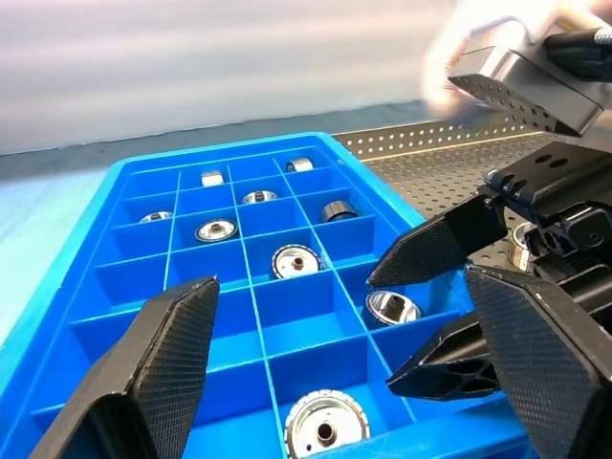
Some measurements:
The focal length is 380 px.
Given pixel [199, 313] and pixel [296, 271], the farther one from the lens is pixel [296, 271].
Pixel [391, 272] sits 183 millimeters from the camera.
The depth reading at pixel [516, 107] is 125 millimeters.
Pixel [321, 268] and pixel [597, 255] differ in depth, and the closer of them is pixel [597, 255].
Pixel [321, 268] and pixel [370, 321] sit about 57 millimeters from each other.
